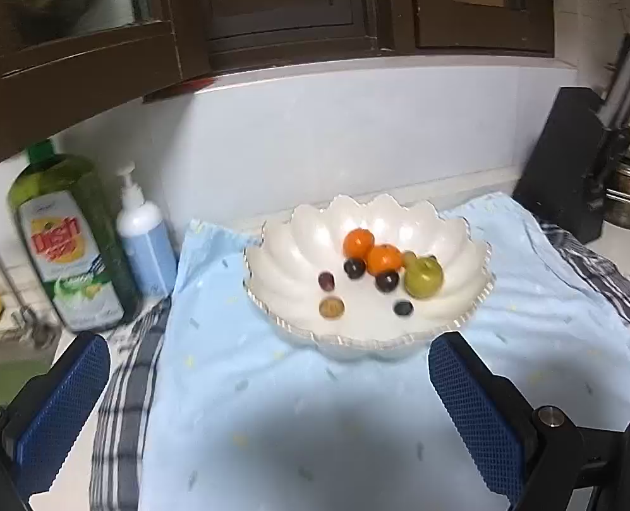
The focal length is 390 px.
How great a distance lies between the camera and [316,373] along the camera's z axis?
14.90 inches

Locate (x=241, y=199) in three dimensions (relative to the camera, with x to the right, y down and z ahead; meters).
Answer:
(-0.100, -0.076, 0.522)

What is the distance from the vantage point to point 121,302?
430 mm

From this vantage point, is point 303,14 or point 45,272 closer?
point 45,272

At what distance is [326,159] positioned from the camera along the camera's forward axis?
1.731ft

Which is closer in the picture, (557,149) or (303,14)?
(557,149)

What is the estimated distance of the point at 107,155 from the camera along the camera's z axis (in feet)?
1.403

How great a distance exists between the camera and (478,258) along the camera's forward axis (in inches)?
16.80

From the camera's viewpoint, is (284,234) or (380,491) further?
(284,234)

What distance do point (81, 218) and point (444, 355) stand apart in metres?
0.383

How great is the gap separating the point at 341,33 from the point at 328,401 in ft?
1.807

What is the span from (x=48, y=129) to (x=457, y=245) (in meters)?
0.457

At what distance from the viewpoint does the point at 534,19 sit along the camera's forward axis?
0.564m

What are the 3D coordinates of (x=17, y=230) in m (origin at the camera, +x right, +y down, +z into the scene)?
(-0.323, -0.021, 0.333)

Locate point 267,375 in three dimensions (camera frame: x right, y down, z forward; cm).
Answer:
(-4.5, 12.2, 37.6)

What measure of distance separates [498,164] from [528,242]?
174 millimetres

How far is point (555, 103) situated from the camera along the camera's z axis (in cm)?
47.2

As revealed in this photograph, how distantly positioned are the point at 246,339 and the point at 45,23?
0.405m

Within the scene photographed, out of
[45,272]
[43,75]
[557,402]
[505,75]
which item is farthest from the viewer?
[505,75]

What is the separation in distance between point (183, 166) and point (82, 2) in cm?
24.8

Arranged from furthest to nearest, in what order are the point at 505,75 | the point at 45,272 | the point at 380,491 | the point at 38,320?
1. the point at 505,75
2. the point at 38,320
3. the point at 45,272
4. the point at 380,491

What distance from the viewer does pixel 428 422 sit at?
0.322 meters

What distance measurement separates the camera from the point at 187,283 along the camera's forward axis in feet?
1.617
